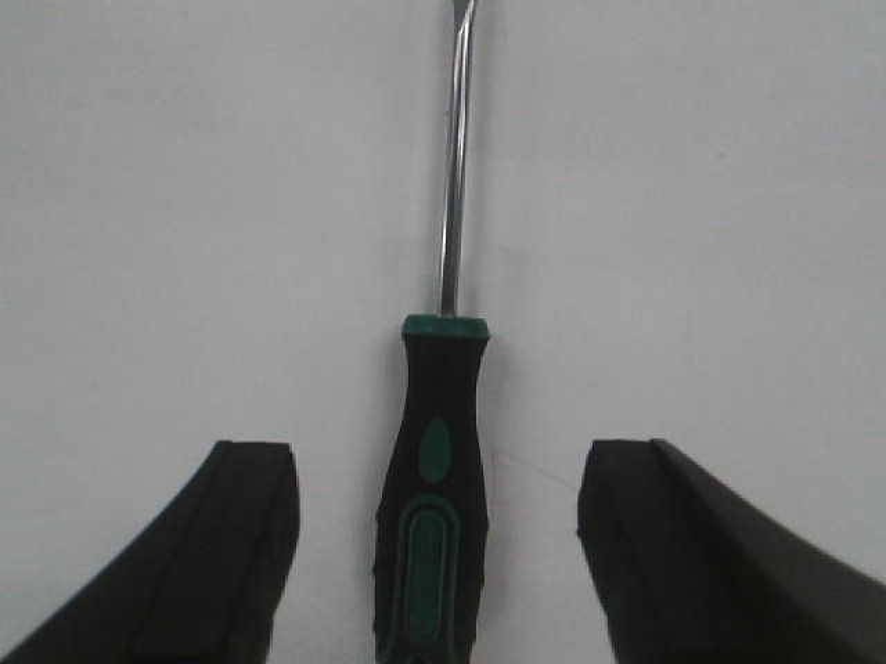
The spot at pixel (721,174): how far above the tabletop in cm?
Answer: 0.0 cm
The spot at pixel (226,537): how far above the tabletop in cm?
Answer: 13.9 cm
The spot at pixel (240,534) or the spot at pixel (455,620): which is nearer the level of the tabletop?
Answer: the spot at pixel (455,620)
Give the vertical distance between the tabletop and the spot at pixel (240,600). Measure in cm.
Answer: 14.8 cm
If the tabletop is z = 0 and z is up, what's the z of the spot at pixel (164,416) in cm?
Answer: 0.0 cm
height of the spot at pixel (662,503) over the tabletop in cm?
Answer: 12.6 cm
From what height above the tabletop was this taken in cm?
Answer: 22.5 cm
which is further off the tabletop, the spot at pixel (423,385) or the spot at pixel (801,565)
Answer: the spot at pixel (801,565)
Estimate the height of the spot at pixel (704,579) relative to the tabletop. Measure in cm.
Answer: 14.1 cm
